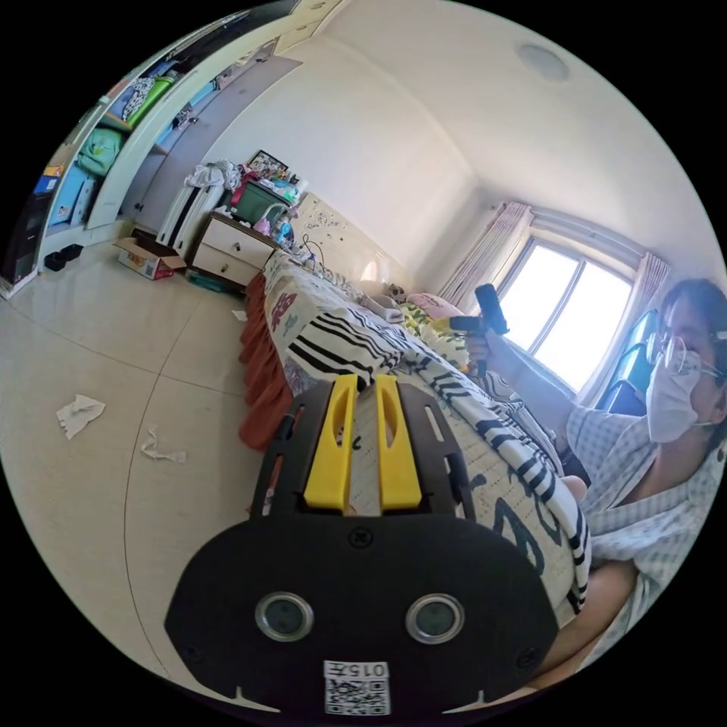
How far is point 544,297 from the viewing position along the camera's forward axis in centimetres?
191.8

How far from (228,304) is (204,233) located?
22.04 inches

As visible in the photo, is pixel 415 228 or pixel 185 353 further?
pixel 415 228

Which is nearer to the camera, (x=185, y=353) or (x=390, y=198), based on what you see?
(x=185, y=353)

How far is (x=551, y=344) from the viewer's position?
5.876 ft

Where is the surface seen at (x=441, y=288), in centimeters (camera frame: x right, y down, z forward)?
(98.0, -107.9, 262.0)

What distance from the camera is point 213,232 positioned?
40.84 inches

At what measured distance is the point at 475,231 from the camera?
7.984 ft

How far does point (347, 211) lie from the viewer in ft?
6.081

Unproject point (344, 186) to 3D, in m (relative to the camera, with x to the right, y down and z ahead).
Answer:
(-0.243, -1.843, 1.674)

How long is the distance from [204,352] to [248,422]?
56.4 cm

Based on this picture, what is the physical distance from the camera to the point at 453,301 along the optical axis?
2463 mm

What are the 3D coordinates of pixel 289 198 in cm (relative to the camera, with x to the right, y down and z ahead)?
(-63.7, -137.9, 132.6)

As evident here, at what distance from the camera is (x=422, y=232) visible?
7.745ft

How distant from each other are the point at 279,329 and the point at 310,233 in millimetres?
1754

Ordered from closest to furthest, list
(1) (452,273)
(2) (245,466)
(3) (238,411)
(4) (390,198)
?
(2) (245,466), (3) (238,411), (4) (390,198), (1) (452,273)

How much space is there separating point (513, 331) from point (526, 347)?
276 mm

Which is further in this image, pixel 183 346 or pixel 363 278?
pixel 363 278

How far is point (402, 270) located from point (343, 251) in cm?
86.1

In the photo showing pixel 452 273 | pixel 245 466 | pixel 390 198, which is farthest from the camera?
pixel 452 273

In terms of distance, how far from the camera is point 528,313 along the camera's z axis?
6.705ft

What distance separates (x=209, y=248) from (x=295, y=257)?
2.112 feet

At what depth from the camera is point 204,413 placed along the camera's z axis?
1.846 feet
